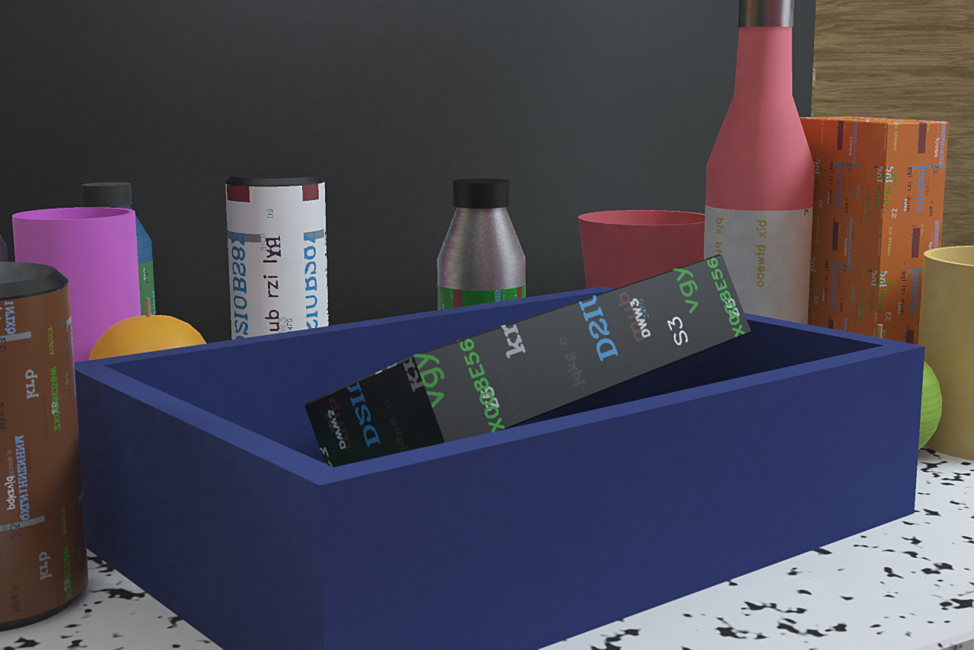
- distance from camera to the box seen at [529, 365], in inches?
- around 19.6 inches
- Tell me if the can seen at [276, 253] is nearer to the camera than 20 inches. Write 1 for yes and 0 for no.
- 0
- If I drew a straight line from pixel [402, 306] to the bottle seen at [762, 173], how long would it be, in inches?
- around 17.0 inches
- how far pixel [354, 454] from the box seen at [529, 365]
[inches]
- around 3.2 inches
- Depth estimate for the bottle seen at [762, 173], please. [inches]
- around 27.8 inches
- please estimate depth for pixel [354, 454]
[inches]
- around 20.4 inches
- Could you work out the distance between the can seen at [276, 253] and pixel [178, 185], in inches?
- around 5.9 inches
